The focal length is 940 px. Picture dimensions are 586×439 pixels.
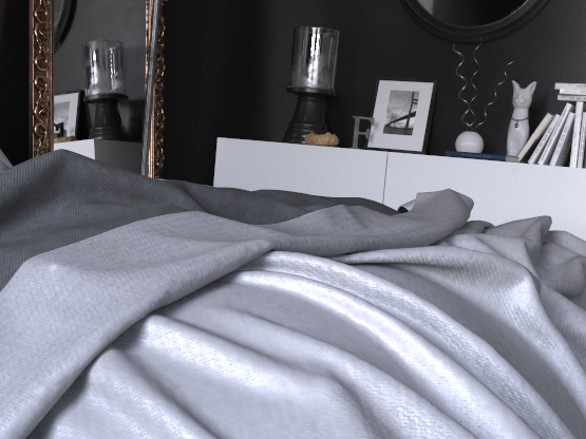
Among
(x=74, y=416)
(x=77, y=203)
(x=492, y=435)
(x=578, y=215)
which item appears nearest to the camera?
(x=74, y=416)

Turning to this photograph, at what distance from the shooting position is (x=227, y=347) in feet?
3.53

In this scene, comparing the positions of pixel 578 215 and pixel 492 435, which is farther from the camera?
pixel 578 215

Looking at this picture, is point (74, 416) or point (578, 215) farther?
point (578, 215)

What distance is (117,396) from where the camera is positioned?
102 cm

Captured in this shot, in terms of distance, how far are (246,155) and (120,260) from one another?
136 inches

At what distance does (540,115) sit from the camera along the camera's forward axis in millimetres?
4670

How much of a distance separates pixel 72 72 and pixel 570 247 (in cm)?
270

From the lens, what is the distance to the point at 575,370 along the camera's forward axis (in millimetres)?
1617

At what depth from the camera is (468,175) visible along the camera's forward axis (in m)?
4.17

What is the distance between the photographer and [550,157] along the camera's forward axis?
440 cm

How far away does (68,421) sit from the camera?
102 cm

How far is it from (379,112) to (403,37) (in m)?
0.42

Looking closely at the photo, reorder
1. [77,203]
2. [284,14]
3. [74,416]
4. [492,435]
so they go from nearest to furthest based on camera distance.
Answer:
[74,416]
[492,435]
[77,203]
[284,14]

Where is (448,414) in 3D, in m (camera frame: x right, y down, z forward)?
(0.19, 0.24, 1.15)

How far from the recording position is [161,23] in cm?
493

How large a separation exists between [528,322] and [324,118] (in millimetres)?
3635

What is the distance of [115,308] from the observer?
1.11 meters

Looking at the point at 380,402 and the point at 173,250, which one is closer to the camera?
the point at 380,402

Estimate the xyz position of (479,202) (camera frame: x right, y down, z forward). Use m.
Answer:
(0.83, -0.08, 4.15)

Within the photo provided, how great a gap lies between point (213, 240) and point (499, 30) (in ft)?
11.9

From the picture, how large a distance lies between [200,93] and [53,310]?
177 inches

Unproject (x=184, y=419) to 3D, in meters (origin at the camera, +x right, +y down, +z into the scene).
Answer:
(-0.11, 0.21, 0.97)
